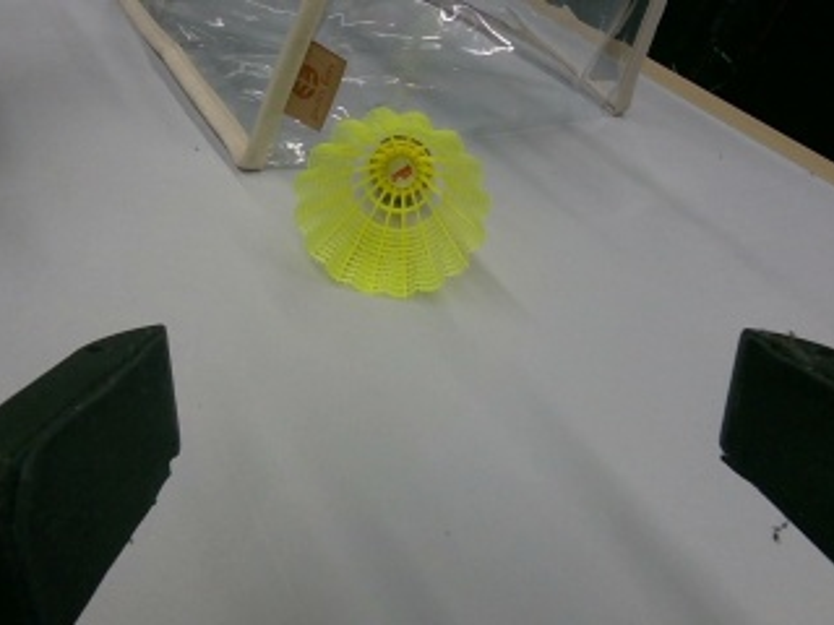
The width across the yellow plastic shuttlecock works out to 6.4 cm.
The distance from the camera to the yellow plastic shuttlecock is 19.9 cm.
